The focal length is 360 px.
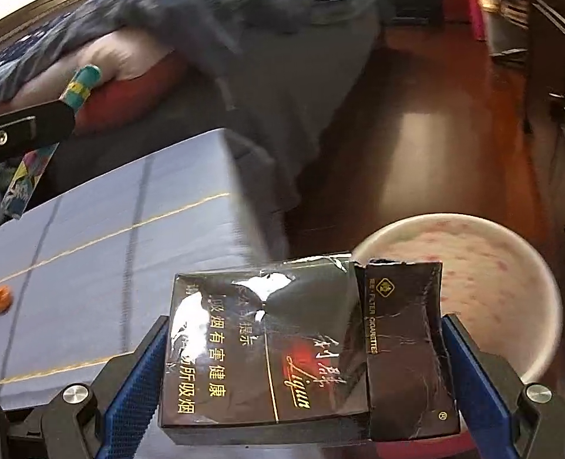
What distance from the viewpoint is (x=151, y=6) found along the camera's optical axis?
426 mm

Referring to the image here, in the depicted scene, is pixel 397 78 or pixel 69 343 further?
pixel 397 78

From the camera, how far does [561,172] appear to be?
0.646 meters

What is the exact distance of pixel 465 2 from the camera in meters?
1.849

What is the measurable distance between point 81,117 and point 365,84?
1.340 meters

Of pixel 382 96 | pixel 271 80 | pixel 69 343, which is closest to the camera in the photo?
pixel 69 343

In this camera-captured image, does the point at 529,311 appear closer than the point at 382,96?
Yes

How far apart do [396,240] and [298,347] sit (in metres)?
0.304

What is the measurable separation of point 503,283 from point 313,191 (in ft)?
2.614

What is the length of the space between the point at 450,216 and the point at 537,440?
334mm

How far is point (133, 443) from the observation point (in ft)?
0.240

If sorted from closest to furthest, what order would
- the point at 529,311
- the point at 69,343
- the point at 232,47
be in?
the point at 69,343
the point at 529,311
the point at 232,47

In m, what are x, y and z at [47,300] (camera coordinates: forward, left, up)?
(0.311, 0.245, -0.074)

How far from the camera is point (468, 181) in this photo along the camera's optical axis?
97.7cm

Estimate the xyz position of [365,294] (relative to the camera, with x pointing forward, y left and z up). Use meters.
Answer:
(0.102, -0.024, -0.019)

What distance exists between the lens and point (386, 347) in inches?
3.62

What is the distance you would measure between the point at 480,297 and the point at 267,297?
393 millimetres

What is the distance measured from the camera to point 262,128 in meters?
0.724

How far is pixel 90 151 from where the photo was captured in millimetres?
649

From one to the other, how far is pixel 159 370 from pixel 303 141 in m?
0.853

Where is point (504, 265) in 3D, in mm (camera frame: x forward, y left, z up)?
(337, -241, -41)

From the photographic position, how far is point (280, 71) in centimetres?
76.6

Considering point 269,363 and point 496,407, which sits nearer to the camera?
point 496,407
